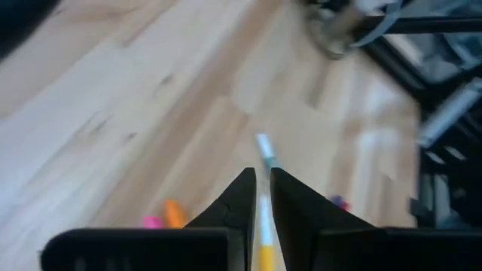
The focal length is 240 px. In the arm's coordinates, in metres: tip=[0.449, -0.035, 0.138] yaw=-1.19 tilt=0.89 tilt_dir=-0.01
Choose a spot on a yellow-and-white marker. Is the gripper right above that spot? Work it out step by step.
Yellow-and-white marker: pixel (264, 153)
Going straight down, the gripper lands at: (187, 219)
Error right in the image ~ 0.082 m
Error up in the image ~ 0.077 m
Image right, in the arm's axes = (cos(yaw), sin(yaw)) = (cos(-1.19), sin(-1.19)) = (0.372, -0.928)
Image up, in the arm's axes = (-sin(yaw), cos(yaw)) = (0.928, 0.372)
Move = error right * image right + error up * image up = 0.082 * (0.372, -0.928) + 0.077 * (0.928, 0.372) = (0.102, -0.047) m
New position = tip + move = (0.449, -0.035) + (0.102, -0.047) = (0.551, -0.082) m
Distance to move = sqrt(0.102**2 + (-0.047)**2) = 0.112 m
Lined up (within 0.02 m)? 0.112 >= 0.02, so no
